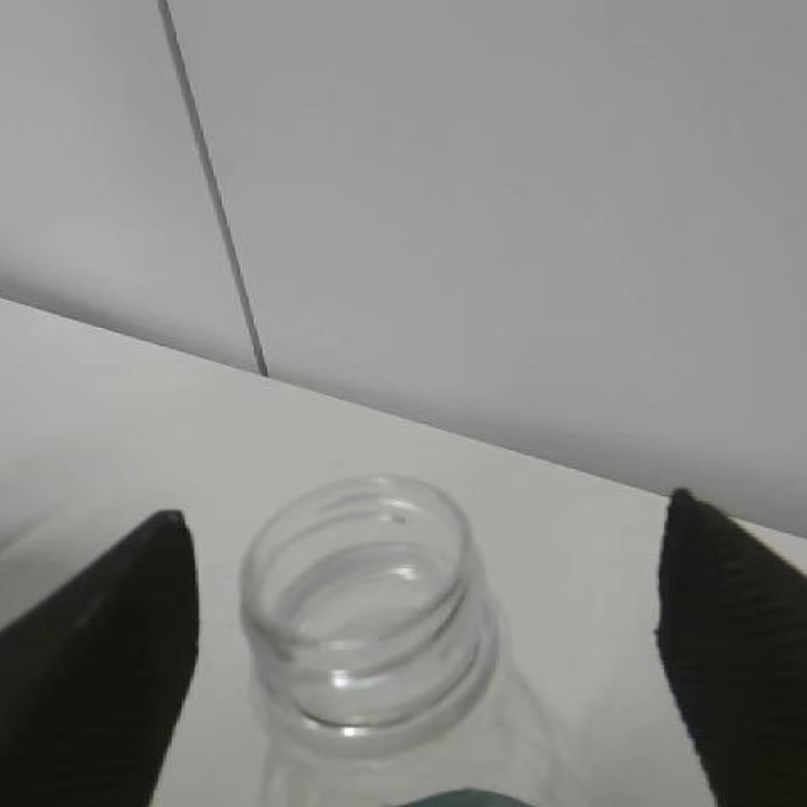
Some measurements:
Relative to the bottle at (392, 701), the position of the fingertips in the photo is higher.
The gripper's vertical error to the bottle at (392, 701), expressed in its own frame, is 15.0 centimetres down.
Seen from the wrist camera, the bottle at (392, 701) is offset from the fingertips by 1.1 centimetres to the left.
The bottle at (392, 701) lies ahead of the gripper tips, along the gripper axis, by 11.5 centimetres.
